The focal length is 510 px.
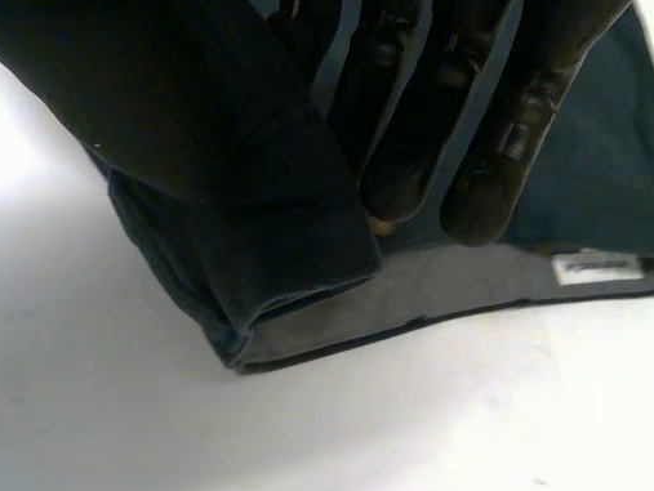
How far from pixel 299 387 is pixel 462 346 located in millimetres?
83

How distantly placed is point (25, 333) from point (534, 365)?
222 mm

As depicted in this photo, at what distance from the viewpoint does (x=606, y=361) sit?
27.7cm

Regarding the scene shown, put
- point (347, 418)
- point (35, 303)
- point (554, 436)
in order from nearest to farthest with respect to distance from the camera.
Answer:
point (35, 303), point (347, 418), point (554, 436)

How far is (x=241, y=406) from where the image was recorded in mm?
185

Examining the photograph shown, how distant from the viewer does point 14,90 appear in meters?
0.180

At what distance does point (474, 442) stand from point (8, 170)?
215 mm

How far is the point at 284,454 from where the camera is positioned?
18.7 centimetres

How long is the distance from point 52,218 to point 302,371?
0.107m

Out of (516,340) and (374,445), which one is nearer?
(374,445)

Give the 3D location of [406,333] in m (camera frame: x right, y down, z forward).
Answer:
(0.035, 0.038, 0.224)

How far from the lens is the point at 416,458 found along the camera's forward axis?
0.211 metres

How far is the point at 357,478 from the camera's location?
0.197 meters

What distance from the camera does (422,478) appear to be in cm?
20.9

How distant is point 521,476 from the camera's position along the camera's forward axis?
0.762 feet

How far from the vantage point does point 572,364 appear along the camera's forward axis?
0.870 ft

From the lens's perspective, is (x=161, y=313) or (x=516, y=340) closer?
(x=161, y=313)

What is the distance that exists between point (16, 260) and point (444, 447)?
0.182 meters

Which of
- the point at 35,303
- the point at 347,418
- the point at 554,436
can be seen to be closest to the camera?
the point at 35,303

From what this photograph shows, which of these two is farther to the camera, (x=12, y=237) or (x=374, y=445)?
(x=374, y=445)

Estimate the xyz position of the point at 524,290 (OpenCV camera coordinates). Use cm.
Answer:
(10.0, 2.3, 25.9)

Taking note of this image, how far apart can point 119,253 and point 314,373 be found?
0.086 m

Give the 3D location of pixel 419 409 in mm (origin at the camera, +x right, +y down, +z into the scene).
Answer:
(39, 69, 217)
